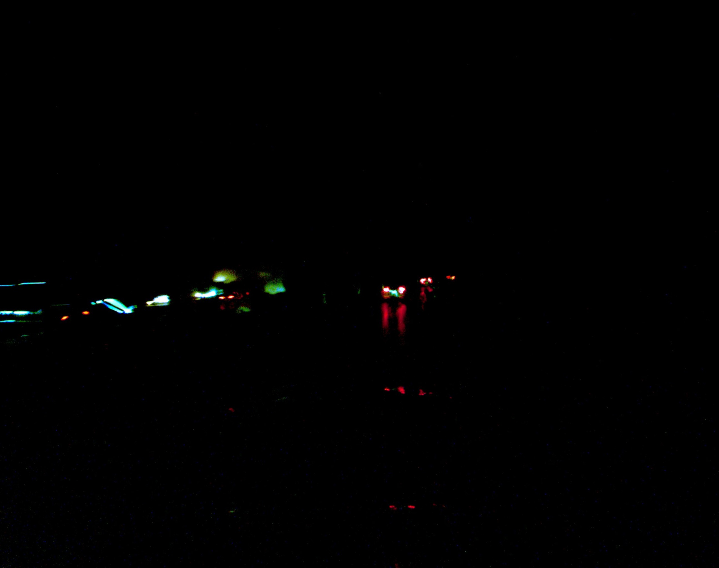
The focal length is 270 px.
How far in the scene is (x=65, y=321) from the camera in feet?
46.3

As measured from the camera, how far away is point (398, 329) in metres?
8.80

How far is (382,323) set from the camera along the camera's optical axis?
383 inches

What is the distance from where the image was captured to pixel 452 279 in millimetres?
59870

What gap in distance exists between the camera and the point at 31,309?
25498 mm

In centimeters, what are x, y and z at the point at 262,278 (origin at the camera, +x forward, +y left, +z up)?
(1047, 399, 14)

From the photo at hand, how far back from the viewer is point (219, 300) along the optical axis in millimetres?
37635

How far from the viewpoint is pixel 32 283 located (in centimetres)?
2602

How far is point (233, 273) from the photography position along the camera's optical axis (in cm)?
1021

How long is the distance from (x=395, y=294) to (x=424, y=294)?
84.5ft

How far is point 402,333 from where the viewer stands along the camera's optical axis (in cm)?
820

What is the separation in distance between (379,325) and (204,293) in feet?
21.5

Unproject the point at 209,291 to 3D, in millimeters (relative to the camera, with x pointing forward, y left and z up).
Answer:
(9941, 5738, -347)

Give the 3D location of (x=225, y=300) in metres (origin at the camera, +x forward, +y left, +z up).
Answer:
(37.84, 19.49, -2.46)

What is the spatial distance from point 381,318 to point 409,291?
334 inches
